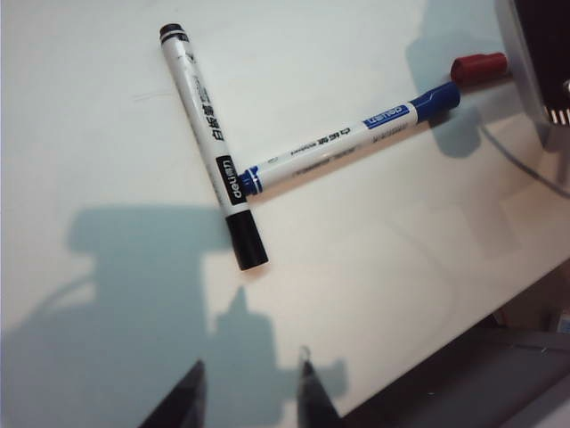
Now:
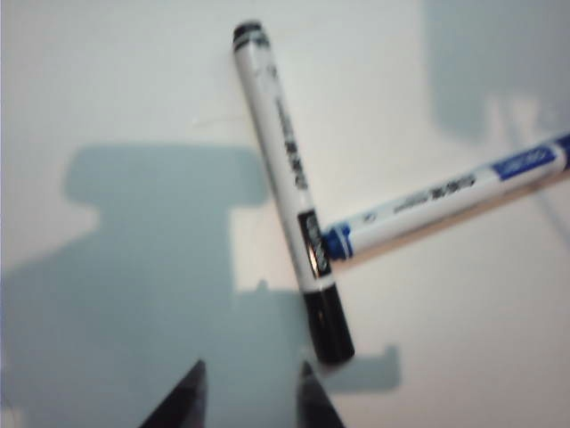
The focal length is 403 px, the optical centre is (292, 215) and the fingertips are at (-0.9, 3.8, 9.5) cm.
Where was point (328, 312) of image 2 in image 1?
[245, 231]
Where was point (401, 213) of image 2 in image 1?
[296, 156]
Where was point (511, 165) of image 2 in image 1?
[376, 118]
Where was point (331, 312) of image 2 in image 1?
[247, 231]
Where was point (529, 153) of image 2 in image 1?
[390, 110]
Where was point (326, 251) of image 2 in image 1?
[241, 186]
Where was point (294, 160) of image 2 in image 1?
[211, 119]
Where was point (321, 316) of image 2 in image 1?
[240, 233]
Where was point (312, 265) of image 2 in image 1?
[229, 195]
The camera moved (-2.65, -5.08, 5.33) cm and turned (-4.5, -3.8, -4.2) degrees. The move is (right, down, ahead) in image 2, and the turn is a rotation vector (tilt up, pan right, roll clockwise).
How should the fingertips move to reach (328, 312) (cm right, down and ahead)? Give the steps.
In image 1: (245, 231)
Lens distortion: small
Without the rotation = (245, 231) rotated by (4.5, 3.8, 4.2) degrees = (272, 197)
Disparity in y = 197 - 312 = -115 px
Pixels from centre = 197 - 215 = -18 px
Depth = (focal length * move down - pixels from centre * move ahead) / disparity = (403 * (-5.08) - (-18) * 5.33) / (-115) = (-2047.24 - (-95.94)) / (-115) = -1951.3 / (-115) = 17.0 cm
Right of the camera = (x - centre x) * depth / focal length = (328 - 292) * 17.0 / 403 = 1.5 cm
Down from the camera = (y - centre y) * depth / focal length = (312 - 215) * 17.0 / 403 = 4.1 cm
From the fingertips = (right, down, depth) - fingertips = (1.5, 4.1, 17.0) - (-0.9, 3.8, 9.5) = (2.4, 0.3, 7.5) cm
Is that point where the fingertips would close? no
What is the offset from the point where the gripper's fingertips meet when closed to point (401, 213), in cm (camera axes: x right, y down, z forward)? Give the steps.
In image 1: (296, 156)
Lens distortion: small
Without the rotation = (296, 156) rotated by (4.5, 3.8, 4.2) degrees = (329, 124)
Disparity in y = 124 - 213 = -89 px
Pixels from centre = 124 - 215 = -91 px
Depth = (focal length * move down - pixels from centre * move ahead) / disparity = (403 * (-5.08) - (-91) * 5.33) / (-89) = (-2047.24 - (-485.03)) / (-89) = -1562.21 / (-89) = 17.6 cm
Right of the camera = (x - centre x) * depth / focal length = (401 - 292) * 17.6 / 403 = 4.8 cm
Down from the camera = (y - centre y) * depth / focal length = (213 - 215) * 17.6 / 403 = -0.1 cm
From the fingertips = (right, down, depth) - fingertips = (4.8, -0.1, 17.6) - (-0.9, 3.8, 9.5) = (5.7, -3.9, 8.1) cm
Is that point where the fingertips would close? no
